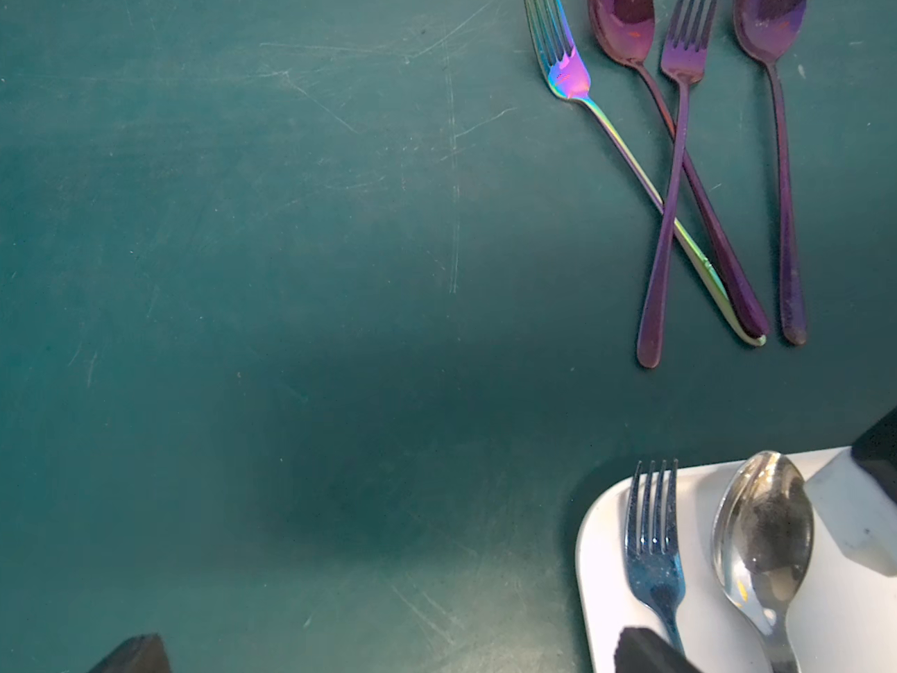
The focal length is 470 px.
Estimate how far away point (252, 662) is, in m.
0.195
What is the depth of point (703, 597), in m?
0.194
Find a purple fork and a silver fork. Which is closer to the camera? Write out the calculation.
Purple fork: at (694, 14), depth ≈ 26.4 cm
Silver fork: at (653, 563), depth ≈ 19.6 cm
Comparison: 19.6 < 26.4
Answer: silver fork
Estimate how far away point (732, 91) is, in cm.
25.3
